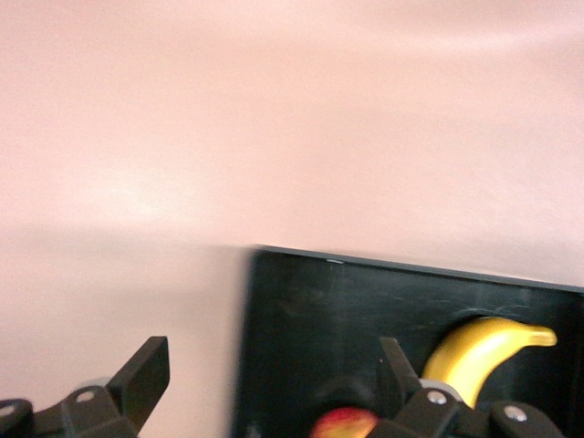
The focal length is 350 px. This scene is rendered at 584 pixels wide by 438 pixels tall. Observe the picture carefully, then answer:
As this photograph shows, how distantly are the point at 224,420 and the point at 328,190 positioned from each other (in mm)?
255

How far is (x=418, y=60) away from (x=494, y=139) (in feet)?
0.346

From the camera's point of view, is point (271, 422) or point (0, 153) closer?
point (271, 422)

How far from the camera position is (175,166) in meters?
0.360

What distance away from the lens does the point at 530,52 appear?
13.19 inches

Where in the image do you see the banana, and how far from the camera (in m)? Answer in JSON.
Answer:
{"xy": [479, 351], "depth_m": 0.301}

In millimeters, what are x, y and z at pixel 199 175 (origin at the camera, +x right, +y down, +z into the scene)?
(-97, -48, 359)

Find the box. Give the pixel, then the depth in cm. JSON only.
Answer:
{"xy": [365, 301], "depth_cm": 34.5}

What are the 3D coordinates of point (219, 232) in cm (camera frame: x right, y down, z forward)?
(-7.6, 0.9, 35.7)

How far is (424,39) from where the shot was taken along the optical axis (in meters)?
0.343

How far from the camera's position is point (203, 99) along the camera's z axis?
1.176 feet

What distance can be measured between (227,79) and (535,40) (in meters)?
0.300

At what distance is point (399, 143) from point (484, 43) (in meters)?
0.126

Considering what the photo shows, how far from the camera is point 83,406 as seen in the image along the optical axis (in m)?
0.100

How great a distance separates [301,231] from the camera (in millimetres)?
351

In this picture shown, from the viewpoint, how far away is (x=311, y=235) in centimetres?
35.0

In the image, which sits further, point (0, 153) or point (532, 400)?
point (0, 153)

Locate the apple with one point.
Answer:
[345, 426]

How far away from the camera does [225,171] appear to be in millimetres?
357
